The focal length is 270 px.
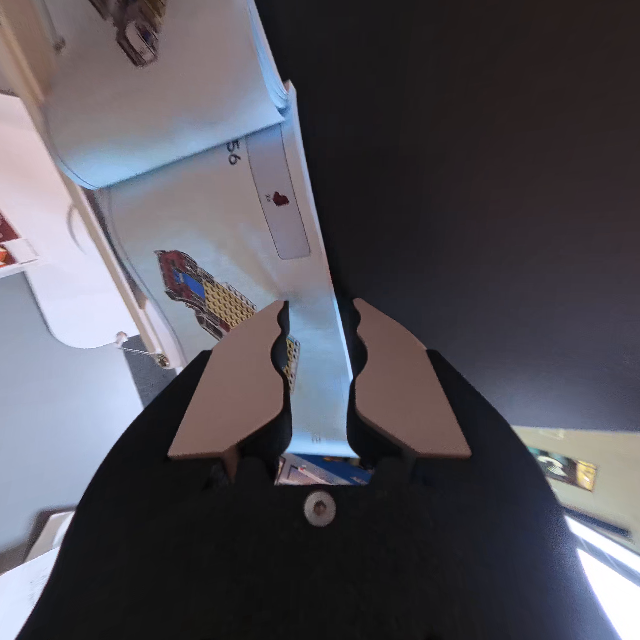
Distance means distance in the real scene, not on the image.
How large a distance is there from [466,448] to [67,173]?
21.0 cm

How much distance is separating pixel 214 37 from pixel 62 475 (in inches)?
15.21

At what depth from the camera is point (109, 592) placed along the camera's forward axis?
1.58 inches

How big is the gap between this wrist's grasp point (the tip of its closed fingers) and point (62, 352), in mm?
287

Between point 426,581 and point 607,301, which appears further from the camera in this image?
point 607,301

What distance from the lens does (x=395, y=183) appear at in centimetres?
11.0

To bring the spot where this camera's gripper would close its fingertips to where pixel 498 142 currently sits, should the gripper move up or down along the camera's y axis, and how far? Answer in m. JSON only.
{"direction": "up", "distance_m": 0.055}

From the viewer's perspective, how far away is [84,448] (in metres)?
0.286

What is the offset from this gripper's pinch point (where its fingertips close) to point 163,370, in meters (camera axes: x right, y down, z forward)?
(-0.200, 0.073, 0.200)

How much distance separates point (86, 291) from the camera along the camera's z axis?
0.275 meters

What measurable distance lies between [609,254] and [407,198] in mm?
77

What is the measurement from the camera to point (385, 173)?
109 millimetres

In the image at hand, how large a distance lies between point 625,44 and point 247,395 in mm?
147

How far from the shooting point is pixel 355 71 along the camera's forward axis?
0.097 meters

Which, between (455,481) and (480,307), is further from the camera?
(480,307)

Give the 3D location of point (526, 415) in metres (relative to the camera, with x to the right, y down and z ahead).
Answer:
(0.109, 0.050, 0.141)

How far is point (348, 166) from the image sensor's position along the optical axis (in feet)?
0.367

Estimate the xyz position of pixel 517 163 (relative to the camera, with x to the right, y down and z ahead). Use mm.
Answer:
(71, -56, 96)

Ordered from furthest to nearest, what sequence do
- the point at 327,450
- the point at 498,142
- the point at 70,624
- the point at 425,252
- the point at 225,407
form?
the point at 327,450 → the point at 425,252 → the point at 498,142 → the point at 225,407 → the point at 70,624

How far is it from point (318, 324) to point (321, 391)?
49mm

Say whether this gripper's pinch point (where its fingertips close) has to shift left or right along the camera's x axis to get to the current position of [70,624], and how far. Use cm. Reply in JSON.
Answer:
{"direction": "left", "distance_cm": 3.5}

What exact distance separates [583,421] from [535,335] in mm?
55

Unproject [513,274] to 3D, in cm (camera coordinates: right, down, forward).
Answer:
(8.2, -1.9, 11.3)

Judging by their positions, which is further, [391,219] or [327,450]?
[327,450]

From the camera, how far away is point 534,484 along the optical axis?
2.23 inches

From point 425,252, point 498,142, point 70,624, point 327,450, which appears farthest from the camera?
point 327,450

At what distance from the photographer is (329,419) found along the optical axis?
0.178 m
